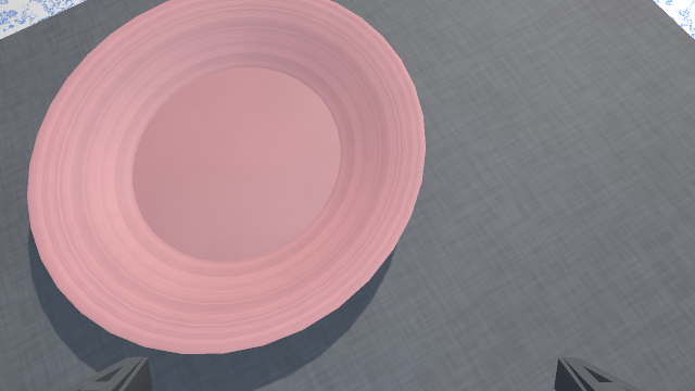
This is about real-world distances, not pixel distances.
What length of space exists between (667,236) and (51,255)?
31.4cm

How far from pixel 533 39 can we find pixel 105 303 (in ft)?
0.926

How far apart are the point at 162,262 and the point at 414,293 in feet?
0.439

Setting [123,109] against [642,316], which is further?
[123,109]

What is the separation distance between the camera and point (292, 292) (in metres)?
0.206

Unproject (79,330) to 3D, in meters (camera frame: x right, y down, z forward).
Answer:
(-0.141, 0.071, 0.223)

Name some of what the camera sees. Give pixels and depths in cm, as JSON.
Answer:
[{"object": "plate", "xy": [226, 172], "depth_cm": 24.3}]

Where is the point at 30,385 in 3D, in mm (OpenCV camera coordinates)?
(-162, 97, 216)

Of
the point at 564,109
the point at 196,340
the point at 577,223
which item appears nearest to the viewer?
the point at 196,340

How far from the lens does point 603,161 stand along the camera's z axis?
0.233m

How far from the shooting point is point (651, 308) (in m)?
0.206

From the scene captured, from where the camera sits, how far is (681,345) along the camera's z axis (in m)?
0.200

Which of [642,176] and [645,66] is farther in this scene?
[645,66]

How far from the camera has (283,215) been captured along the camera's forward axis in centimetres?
23.2

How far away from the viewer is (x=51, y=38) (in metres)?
0.291

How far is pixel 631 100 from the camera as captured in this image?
9.60 inches

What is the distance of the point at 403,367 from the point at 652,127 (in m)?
0.191

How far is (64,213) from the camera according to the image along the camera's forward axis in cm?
22.6
